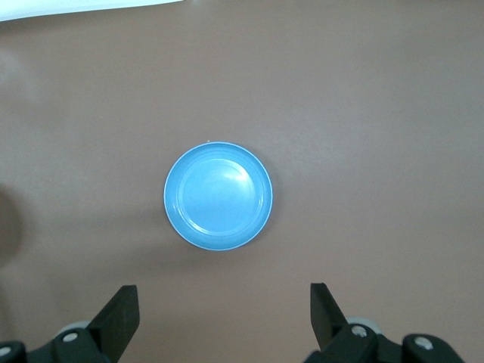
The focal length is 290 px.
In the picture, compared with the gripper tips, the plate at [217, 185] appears higher.
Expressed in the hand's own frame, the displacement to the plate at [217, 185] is 3.5 cm to the left, 1.0 cm up and 38.6 cm forward.
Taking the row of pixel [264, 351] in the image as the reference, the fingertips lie above it.
